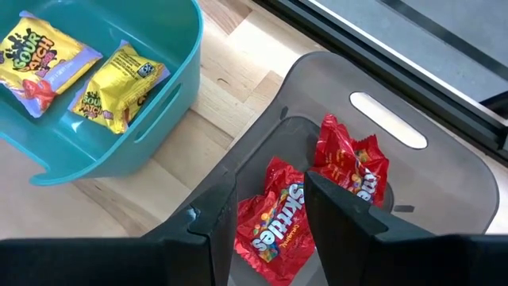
L/R of the grey bin @ (x=413, y=170) w.r.t. gripper = right
the grey bin @ (x=413, y=170) depth along approach from the gripper tips (millimeters) = 76
